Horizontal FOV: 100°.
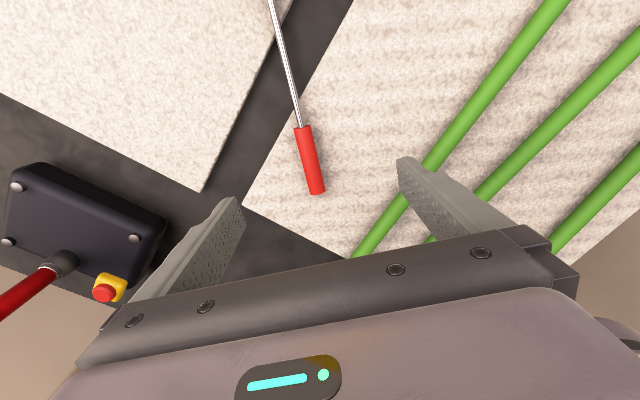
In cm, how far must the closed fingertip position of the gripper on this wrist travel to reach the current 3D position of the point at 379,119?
10.4

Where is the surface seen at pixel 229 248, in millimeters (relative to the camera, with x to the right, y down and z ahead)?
(-53, 29, 159)

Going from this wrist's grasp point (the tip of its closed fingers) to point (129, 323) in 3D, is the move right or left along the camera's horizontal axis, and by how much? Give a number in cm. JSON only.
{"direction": "left", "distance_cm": 4.9}

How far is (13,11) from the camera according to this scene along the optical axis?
205 millimetres

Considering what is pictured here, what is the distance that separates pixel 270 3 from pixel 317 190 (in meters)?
0.15

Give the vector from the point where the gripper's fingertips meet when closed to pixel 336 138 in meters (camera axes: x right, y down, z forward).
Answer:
(0.017, -0.052, 0.063)

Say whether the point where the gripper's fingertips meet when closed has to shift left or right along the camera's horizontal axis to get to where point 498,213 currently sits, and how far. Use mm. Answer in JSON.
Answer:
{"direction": "right", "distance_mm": 65}

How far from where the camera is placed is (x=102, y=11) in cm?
20.6

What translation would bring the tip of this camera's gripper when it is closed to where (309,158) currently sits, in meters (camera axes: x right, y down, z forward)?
(-0.008, -0.033, 0.054)

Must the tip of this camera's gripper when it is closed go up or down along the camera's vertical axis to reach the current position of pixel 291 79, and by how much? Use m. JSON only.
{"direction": "up", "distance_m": 0.093}

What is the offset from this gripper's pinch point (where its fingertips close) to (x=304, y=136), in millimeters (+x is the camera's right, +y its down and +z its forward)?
(-12, -50, 46)

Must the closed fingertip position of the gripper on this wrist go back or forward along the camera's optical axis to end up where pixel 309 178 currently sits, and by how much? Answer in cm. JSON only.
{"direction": "forward", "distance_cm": 6.3}

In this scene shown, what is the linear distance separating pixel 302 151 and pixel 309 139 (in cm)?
1.2

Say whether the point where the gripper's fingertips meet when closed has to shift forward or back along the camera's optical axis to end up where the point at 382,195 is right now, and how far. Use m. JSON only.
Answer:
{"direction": "forward", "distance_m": 0.087}

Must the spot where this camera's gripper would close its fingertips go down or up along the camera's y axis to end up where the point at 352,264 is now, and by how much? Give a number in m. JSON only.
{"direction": "down", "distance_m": 0.022}

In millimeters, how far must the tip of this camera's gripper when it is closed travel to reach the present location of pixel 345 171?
84

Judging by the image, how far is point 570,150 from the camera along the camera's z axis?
256 millimetres

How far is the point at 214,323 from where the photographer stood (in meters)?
0.07

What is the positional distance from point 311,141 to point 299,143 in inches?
0.42

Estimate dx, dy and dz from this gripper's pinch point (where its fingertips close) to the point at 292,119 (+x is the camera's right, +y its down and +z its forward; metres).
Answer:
(-0.023, -0.068, 0.055)
